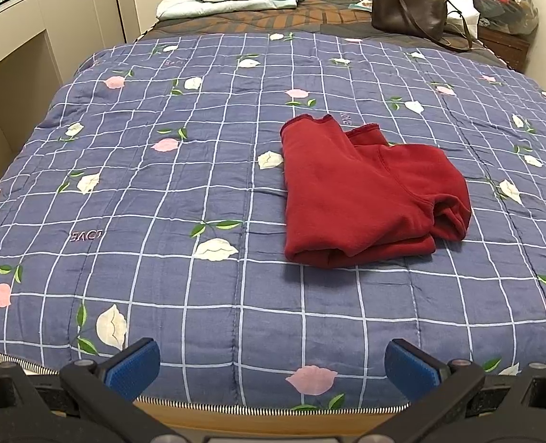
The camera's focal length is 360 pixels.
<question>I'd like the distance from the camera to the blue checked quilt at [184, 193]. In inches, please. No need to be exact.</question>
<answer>approx. 21 inches</answer>
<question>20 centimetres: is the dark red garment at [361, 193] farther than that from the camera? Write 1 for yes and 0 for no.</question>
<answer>1</answer>
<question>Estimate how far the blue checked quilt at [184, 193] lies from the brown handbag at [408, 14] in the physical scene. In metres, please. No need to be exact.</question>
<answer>approx. 1.16 metres</answer>
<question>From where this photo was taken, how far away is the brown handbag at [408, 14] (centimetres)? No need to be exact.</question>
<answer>approx. 111 centimetres</answer>
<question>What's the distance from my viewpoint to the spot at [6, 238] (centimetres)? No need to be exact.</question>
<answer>approx. 46 centimetres</answer>
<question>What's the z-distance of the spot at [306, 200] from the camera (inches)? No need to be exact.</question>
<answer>approx. 16 inches</answer>
